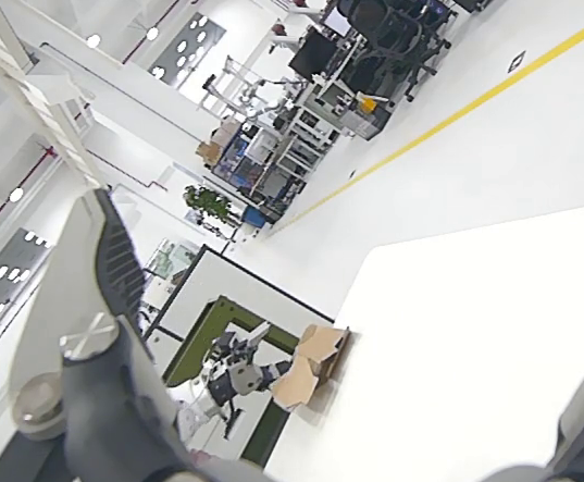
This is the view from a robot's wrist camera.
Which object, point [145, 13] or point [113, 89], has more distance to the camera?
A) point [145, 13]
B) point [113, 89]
A
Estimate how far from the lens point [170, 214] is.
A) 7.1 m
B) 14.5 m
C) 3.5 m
A
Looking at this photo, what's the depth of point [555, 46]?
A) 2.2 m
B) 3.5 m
A
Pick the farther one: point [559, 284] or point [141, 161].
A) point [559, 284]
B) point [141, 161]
B
